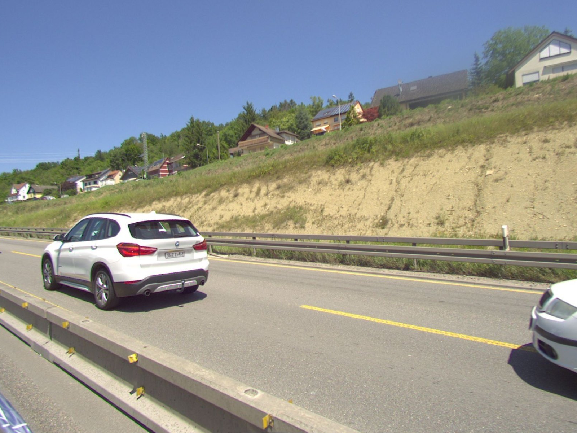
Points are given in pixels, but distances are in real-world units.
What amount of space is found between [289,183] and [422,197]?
914 cm

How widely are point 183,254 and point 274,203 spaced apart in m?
16.2

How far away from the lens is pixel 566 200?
484 inches

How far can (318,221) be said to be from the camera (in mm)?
17315

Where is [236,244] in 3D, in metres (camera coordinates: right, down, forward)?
(-0.79, 0.41, 5.39)

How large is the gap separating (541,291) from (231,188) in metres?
21.3

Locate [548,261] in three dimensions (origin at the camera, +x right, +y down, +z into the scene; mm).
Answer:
(5380, 903, 7658)

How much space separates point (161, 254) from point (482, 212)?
490 inches

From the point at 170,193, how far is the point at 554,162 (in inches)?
1033

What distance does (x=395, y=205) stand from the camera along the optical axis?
52.8 ft

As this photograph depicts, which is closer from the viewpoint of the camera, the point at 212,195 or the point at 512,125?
the point at 512,125

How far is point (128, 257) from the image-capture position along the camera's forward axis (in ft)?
16.7

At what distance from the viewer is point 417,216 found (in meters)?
14.8

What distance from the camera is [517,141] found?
16.5 metres

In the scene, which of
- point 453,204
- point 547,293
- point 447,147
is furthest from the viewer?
point 447,147

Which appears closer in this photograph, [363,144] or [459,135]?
[459,135]

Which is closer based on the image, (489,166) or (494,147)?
(489,166)

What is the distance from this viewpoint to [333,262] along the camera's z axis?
36.0ft

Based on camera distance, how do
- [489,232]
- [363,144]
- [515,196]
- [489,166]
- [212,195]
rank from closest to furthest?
[489,232] < [515,196] < [489,166] < [363,144] < [212,195]

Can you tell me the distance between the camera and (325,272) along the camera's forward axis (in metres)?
9.83

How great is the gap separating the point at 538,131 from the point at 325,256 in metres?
12.3

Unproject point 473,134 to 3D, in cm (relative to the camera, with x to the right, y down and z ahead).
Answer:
(925, -398, 1840)

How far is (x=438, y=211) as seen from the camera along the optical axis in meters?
14.5
